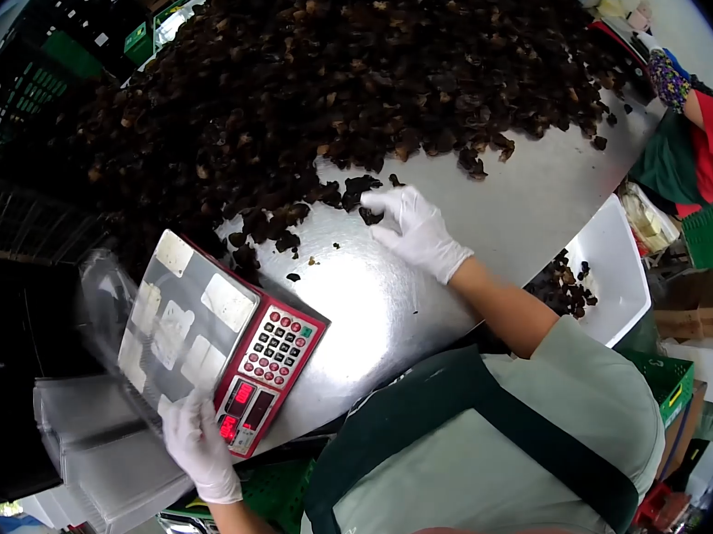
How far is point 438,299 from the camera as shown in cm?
43.4

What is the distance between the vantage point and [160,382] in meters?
0.35

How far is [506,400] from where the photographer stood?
0.20 meters

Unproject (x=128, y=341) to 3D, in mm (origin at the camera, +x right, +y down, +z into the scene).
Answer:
(-396, 131, 361)

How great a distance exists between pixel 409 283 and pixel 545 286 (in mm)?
701

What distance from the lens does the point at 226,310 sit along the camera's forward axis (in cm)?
35.4

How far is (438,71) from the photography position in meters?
0.39

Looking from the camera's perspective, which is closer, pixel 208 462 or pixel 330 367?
pixel 208 462

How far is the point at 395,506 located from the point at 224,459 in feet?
0.69

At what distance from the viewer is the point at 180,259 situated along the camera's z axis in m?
0.37

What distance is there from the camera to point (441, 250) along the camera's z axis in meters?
0.35

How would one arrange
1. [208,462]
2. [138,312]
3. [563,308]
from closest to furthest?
[208,462]
[138,312]
[563,308]

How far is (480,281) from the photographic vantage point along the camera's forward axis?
1.158 feet

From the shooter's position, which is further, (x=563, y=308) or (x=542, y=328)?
(x=563, y=308)

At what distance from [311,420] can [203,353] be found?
21.4 centimetres

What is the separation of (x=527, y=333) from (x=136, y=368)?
62.8 centimetres

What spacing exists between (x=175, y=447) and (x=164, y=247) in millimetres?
304

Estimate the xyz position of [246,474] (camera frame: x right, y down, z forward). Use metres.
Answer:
(-0.238, 0.459, 0.461)

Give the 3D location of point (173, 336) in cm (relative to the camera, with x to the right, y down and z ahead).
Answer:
(-27.6, 10.6, 35.3)

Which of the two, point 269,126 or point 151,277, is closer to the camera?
point 151,277

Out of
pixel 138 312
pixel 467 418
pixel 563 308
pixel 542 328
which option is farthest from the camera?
pixel 563 308

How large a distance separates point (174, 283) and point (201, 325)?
0.08m

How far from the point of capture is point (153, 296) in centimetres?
36.9
